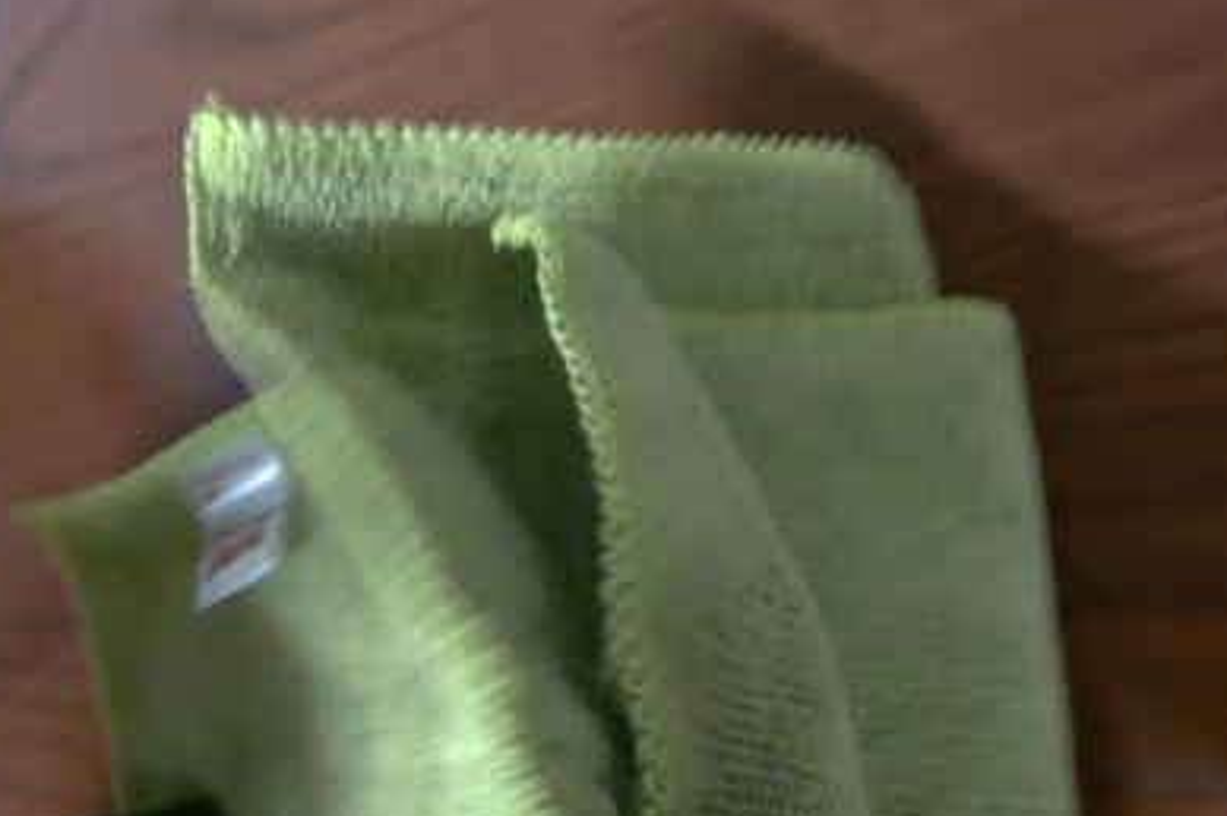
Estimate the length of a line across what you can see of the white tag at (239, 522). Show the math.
Real span ~ 3.3 cm
Edges: (230, 443), (248, 587)
Span in pixels = sqrt((248 - 230)**2 + (587 - 443)**2) = 145 px
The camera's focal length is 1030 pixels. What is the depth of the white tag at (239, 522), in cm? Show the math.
Depth = focal length * real span / span in pixels = 1030 * 3.3 / 145 = 23.4 cm
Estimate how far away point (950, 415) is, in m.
0.152
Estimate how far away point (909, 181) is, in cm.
16.8
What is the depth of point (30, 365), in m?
0.317
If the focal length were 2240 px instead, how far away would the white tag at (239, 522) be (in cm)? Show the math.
Depth = focal length * real span / span in pixels = 2240 * 3.3 / 145 = 51.0 cm
